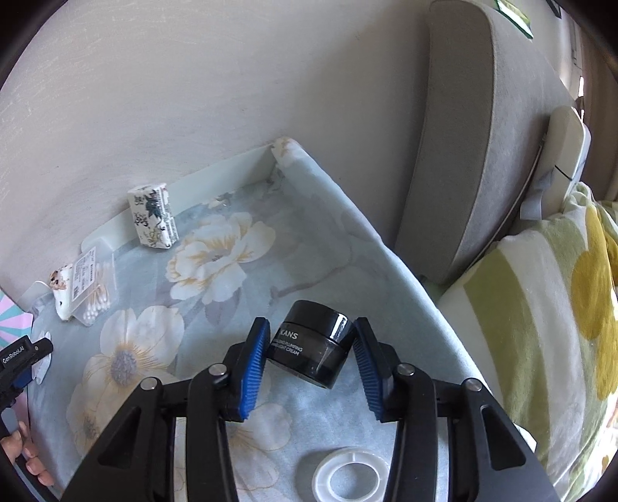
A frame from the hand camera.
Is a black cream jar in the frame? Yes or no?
yes
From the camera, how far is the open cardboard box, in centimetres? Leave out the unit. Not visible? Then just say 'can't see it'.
can't see it
